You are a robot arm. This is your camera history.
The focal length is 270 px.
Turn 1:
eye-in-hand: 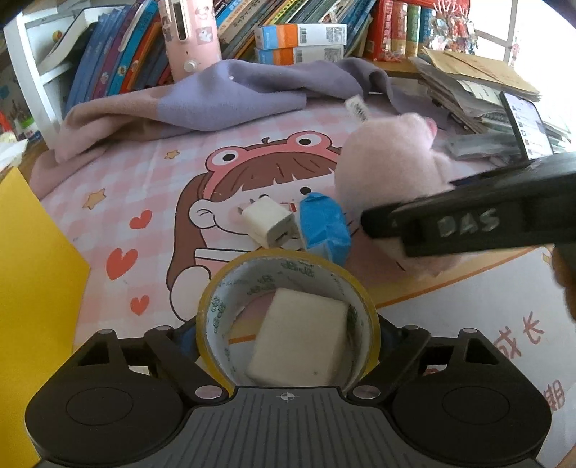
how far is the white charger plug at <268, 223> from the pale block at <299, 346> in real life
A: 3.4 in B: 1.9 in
A: 3.4 in
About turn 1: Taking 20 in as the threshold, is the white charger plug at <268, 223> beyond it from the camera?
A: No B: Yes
A: No
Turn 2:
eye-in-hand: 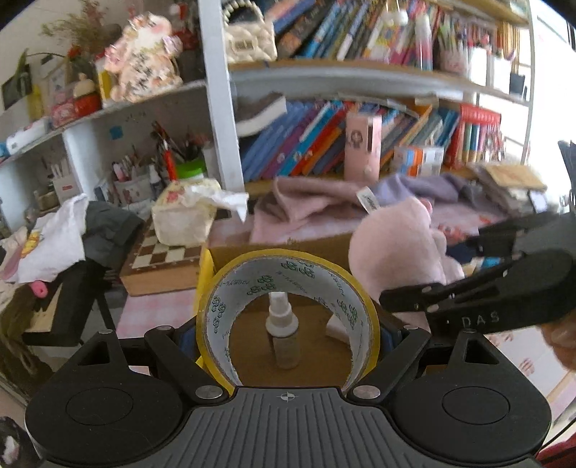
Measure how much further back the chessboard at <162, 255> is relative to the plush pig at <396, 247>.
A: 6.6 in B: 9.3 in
B: 9.3 in
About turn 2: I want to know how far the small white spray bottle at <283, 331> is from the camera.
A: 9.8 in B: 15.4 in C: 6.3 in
A: 9.8 in
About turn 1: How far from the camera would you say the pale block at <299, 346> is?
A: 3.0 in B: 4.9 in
B: 4.9 in
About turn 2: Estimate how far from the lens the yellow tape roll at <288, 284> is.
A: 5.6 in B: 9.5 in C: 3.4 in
A: 5.6 in
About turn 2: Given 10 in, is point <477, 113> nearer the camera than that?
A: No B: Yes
A: No
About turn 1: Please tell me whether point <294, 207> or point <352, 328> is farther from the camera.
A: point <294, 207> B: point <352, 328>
A: point <294, 207>
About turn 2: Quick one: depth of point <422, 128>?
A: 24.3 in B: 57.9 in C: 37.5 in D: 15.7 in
A: 24.3 in
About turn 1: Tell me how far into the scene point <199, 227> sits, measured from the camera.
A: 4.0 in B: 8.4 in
B: 8.4 in
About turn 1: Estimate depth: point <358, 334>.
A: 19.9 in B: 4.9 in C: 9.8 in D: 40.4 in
B: 4.9 in
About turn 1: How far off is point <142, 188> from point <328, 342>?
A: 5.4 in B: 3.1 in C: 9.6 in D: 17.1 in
C: 9.6 in
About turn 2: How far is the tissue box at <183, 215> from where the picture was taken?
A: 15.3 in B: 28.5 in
A: 15.3 in
